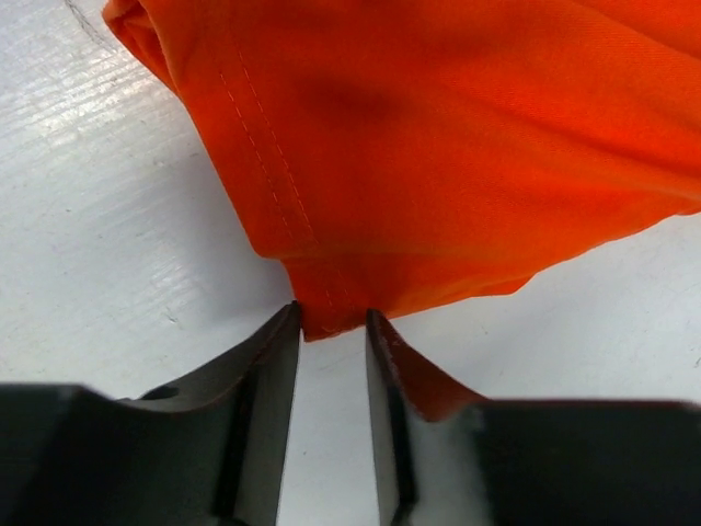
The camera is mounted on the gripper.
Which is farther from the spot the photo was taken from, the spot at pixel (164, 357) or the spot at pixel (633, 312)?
spot at pixel (633, 312)
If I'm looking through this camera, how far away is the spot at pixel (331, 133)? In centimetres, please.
13.3
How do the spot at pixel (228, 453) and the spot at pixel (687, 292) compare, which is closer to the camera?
spot at pixel (228, 453)
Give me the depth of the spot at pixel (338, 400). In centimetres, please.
18.6
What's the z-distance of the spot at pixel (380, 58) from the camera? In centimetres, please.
12.6
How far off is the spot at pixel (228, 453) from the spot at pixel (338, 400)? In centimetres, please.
12.8
